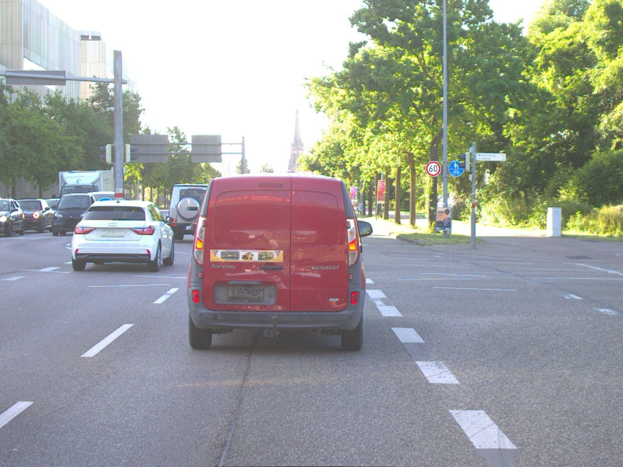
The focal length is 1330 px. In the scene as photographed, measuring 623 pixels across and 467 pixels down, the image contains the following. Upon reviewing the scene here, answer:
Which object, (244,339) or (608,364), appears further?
(244,339)

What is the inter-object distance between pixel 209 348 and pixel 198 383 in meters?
2.00

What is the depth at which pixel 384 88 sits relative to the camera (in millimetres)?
58852

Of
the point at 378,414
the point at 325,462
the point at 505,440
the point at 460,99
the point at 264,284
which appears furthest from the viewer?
the point at 460,99

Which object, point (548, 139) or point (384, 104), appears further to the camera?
point (548, 139)

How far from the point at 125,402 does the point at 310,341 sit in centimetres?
429

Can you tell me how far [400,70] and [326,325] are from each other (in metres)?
41.6

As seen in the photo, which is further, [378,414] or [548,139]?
[548,139]

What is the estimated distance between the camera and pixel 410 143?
6286 cm

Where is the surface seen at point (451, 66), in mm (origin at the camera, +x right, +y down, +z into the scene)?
(6080, -7188, 57744)

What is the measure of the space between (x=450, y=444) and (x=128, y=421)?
7.47ft

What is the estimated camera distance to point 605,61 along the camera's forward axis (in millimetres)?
73356

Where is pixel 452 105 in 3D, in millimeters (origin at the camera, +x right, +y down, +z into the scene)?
(5883, -5340, 55852)

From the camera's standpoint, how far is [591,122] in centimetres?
7188

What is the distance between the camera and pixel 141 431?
870 cm

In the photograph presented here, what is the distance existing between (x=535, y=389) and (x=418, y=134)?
51834 millimetres

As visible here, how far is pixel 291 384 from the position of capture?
35.5 ft

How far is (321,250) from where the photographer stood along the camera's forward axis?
12.5 metres

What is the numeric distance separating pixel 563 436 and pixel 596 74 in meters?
63.8

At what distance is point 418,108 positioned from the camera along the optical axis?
53.2m

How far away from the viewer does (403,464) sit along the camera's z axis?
774cm

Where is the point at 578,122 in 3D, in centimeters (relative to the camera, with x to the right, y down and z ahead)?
(1402, -582, 7006)

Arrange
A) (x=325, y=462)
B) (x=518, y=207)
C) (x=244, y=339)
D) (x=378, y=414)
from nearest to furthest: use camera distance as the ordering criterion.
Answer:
(x=325, y=462)
(x=378, y=414)
(x=244, y=339)
(x=518, y=207)
